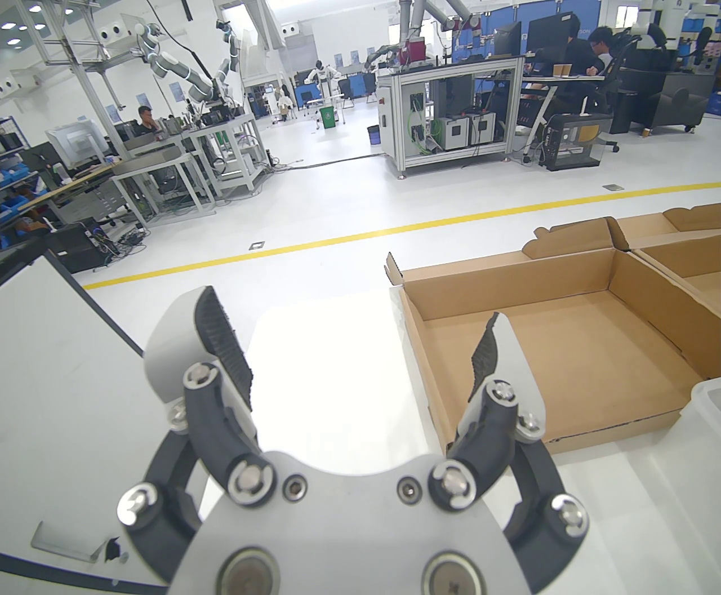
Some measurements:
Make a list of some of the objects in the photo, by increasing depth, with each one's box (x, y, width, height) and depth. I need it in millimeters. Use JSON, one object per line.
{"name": "open brown cardboard box", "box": [386, 219, 335, 233], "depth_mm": 315}
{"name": "black computer monitor", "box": [527, 12, 46, 51], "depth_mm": 2136}
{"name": "black computer monitor", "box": [493, 21, 29, 35], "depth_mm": 2412}
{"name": "metal workbench", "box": [377, 56, 148, 123], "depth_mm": 2532}
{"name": "black office chair", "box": [593, 37, 45, 116], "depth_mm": 2689}
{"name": "black trash bin", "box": [609, 90, 29, 44], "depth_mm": 2775}
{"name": "green trash bin", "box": [319, 106, 17, 23], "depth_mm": 5432}
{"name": "black office chair", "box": [338, 78, 16, 31], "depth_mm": 5497}
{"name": "black office chair", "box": [363, 73, 14, 31], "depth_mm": 5548}

